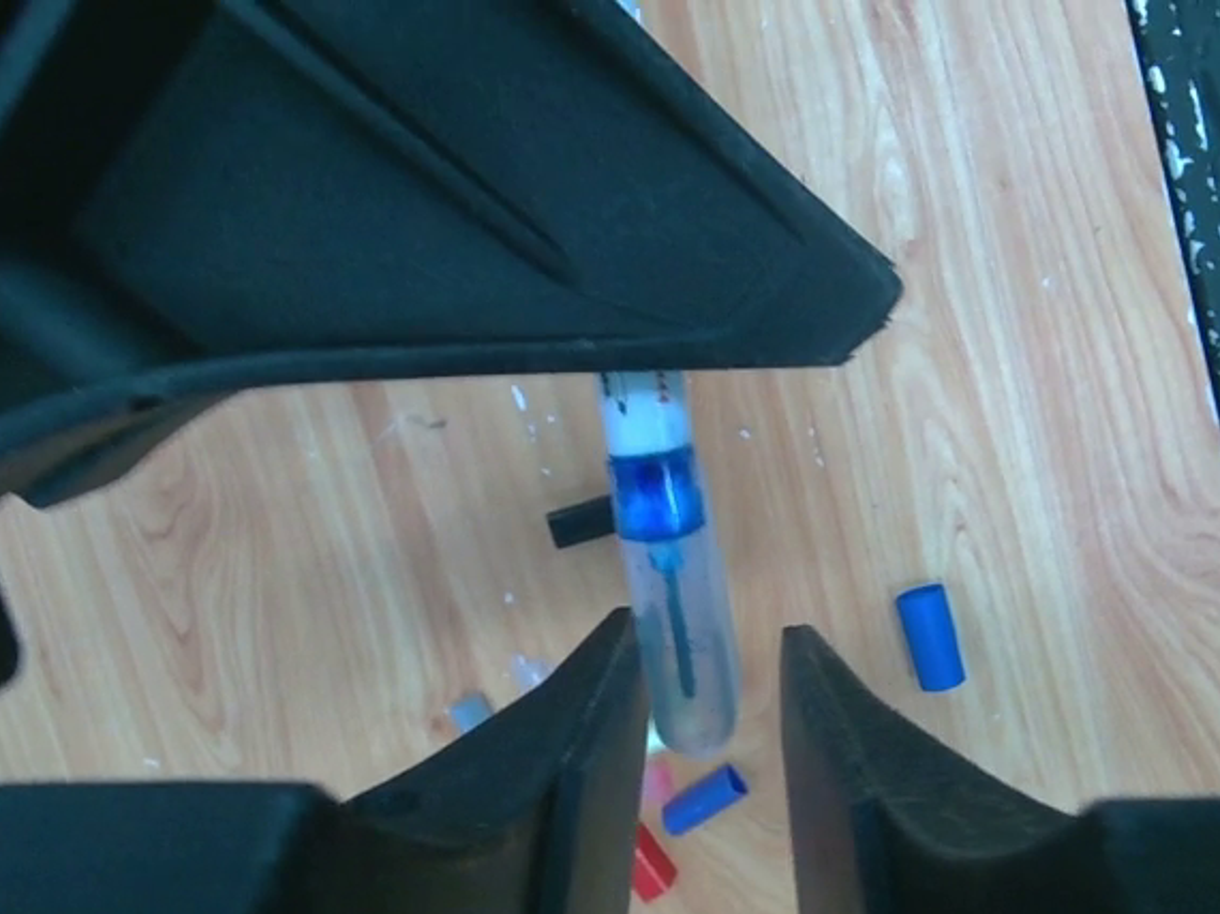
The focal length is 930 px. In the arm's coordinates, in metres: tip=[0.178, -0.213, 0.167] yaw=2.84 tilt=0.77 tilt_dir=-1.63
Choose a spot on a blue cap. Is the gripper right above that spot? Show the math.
Blue cap: pixel (923, 608)
Spot straight below the gripper: (711, 638)
Error right in the image ≈ 0.033 m
Error up in the image ≈ -0.025 m, after correcting for the viewing angle (in raw pixels, the point is above the landing spot)
Image right, in the arm's axes = (cos(yaw), sin(yaw)) = (cos(2.84), sin(2.84)) = (-0.955, 0.297)
Image up, in the arm's axes = (-sin(yaw), cos(yaw)) = (-0.297, -0.955)
Move = error right * image right + error up * image up = 0.033 * (-0.955, 0.297) + (-0.025) * (-0.297, -0.955) = (-0.024, 0.034) m
Target = tip + move = (0.178, -0.213) + (-0.024, 0.034) = (0.154, -0.179) m
Distance to move = sqrt((-0.024)^2 + 0.034^2) = 0.042 m
Lined up (within 0.02 m)? 0.042 >= 0.02, so no
